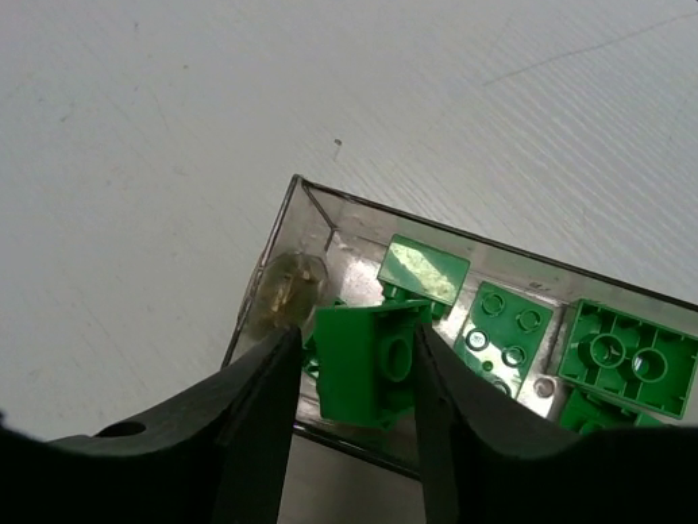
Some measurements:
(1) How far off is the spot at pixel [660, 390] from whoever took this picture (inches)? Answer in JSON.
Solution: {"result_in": 7.4}
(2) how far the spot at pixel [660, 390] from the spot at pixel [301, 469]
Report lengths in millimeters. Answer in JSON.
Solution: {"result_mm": 148}
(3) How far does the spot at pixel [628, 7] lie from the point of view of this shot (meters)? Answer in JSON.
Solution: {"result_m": 0.241}
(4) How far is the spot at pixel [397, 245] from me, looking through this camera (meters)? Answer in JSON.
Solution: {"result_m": 0.202}
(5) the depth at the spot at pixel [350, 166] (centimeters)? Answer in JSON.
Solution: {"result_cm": 24.7}
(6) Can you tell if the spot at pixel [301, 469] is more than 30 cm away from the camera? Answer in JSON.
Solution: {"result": false}
